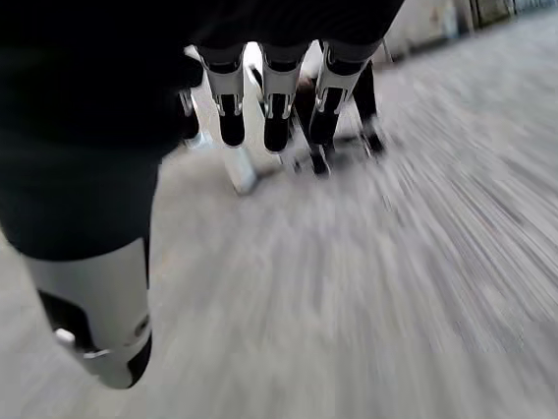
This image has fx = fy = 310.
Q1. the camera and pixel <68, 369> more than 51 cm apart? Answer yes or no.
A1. yes

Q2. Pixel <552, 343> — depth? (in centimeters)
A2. roughly 64.0 cm

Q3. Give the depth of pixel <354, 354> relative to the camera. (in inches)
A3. roughly 29.3 in

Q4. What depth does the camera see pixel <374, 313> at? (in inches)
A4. roughly 33.1 in

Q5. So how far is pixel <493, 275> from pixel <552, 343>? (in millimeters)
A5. roughly 225 mm

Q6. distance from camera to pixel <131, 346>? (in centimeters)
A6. roughly 7.1 cm

